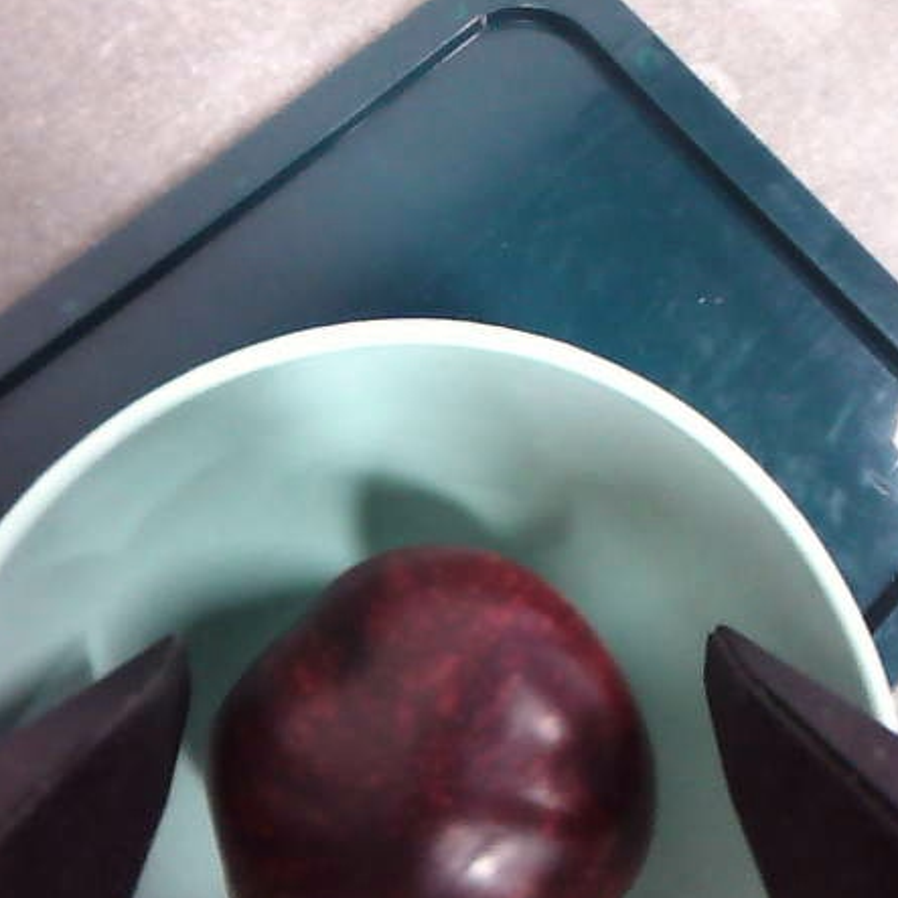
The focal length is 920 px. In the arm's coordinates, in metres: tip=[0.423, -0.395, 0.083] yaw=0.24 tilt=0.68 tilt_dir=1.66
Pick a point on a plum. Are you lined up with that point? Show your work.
Plum: at (432, 746)
Where the gripper would land, going straight down: (458, 658)
Gap right in the image ~ -0.006 m
Gap up in the image ~ -0.011 m
Image right, in the arm's axes = (cos(yaw), sin(yaw)) = (cos(0.24), sin(0.24)) = (0.971, 0.238)
Image up, in the arm's axes = (-sin(yaw), cos(yaw)) = (-0.238, 0.971)
Move = gap right * image right + gap up * image up = -0.006 * (0.971, 0.238) + (-0.011) * (-0.238, 0.971) = (-0.003, -0.012) m
Goal = tip + move = (0.423, -0.395) + (-0.003, -0.012) = (0.420, -0.407) m
Distance to move = sqrt((-0.003)**2 + (-0.012)**2) = 0.012 m
Lined up (within 0.02 m)? 0.012 < 0.02, so yes
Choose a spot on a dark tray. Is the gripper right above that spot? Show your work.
Dark tray: at (639, 215)
Where the gripper would land, going straight down: (458, 658)
Gap right in the image ~ 0.044 m
Gap up in the image ~ 0.095 m
Image right, in the arm's axes = (cos(yaw), sin(yaw)) = (cos(0.24), sin(0.24)) = (0.971, 0.238)
Image up, in the arm's axes = (-sin(yaw), cos(yaw)) = (-0.238, 0.971)
Move = gap right * image right + gap up * image up = 0.044 * (0.971, 0.238) + 0.095 * (-0.238, 0.971) = (0.020, 0.103) m
Goal = tip + move = (0.423, -0.395) + (0.020, 0.103) = (0.443, -0.292) m
Distance to move = sqrt(0.020**2 + 0.103**2) = 0.105 m
Lined up (within 0.02 m)? 0.105 >= 0.02, so no
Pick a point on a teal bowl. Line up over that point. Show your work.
Teal bowl: at (398, 416)
Where the gripper would land, going straight down: (458, 658)
Gap right in the image ~ -0.008 m
Gap up in the image ~ 0.037 m
Image right, in the arm's axes = (cos(yaw), sin(yaw)) = (cos(0.24), sin(0.24)) = (0.971, 0.238)
Image up, in the arm's axes = (-sin(yaw), cos(yaw)) = (-0.238, 0.971)
Move = gap right * image right + gap up * image up = -0.008 * (0.971, 0.238) + 0.037 * (-0.238, 0.971) = (-0.017, 0.034) m
Goal = tip + move = (0.423, -0.395) + (-0.017, 0.034) = (0.406, -0.361) m
Distance to move = sqrt((-0.017)**2 + 0.034**2) = 0.038 m
Lined up before moving (within 0.02 m)? 0.038 >= 0.02, so no
